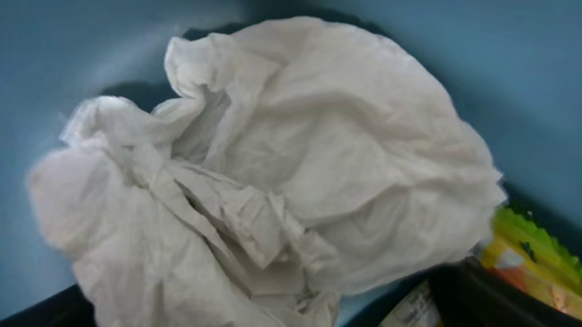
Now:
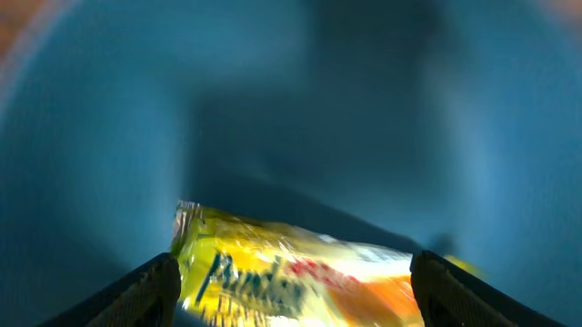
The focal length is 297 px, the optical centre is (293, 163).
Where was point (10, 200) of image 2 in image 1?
out of view
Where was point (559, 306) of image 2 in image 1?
out of view
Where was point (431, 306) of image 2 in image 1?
on the gripper
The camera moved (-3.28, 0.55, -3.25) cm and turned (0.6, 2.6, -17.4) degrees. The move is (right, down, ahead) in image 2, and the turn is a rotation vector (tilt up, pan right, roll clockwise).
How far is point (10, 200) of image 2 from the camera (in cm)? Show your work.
In image 1: out of view, so can't triangulate
Estimated depth ≈ 8.1 cm
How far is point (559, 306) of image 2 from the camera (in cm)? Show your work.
In image 1: out of view, so can't triangulate
Estimated depth ≈ 10.5 cm
